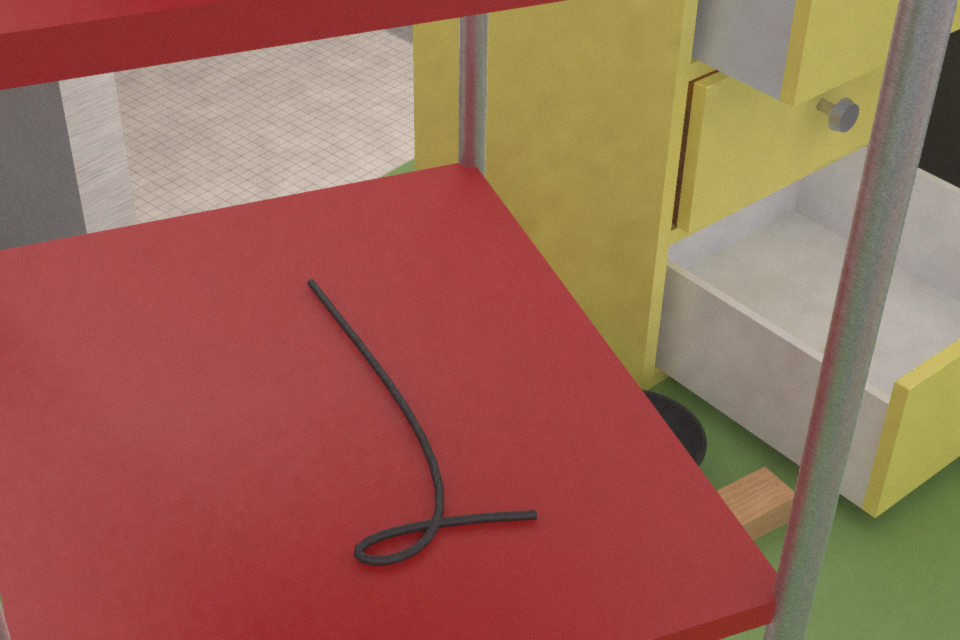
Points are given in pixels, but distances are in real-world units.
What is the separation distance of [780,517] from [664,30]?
36.4cm

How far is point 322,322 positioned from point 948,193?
0.69 meters

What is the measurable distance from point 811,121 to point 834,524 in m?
0.31

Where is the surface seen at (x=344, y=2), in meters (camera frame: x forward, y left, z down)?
(0.351, 0.034, -0.079)

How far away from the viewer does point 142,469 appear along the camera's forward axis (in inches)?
25.08

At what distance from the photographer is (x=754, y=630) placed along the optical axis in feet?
3.17

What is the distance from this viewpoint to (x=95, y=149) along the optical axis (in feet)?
7.10

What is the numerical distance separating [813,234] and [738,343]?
0.29 m

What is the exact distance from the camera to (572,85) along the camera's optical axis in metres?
1.08

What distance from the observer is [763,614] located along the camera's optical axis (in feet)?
1.92

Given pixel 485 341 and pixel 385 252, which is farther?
pixel 385 252

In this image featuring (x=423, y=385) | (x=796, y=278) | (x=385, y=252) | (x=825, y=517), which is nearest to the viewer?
(x=825, y=517)

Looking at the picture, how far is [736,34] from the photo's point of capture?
3.136 ft

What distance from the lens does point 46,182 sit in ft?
7.33

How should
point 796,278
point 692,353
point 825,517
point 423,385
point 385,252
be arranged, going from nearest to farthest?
1. point 825,517
2. point 423,385
3. point 385,252
4. point 692,353
5. point 796,278

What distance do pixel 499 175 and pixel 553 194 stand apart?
2.70 inches

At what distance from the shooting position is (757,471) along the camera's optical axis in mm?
1057

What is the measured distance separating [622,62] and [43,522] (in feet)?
1.89

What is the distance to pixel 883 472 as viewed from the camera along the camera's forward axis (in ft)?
3.30

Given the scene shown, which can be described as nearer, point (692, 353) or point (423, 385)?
point (423, 385)

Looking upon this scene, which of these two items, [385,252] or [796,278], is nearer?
[385,252]

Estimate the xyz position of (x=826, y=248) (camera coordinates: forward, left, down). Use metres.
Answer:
(1.306, -0.321, -0.066)

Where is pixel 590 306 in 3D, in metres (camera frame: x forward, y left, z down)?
(1.170, -0.092, -0.011)
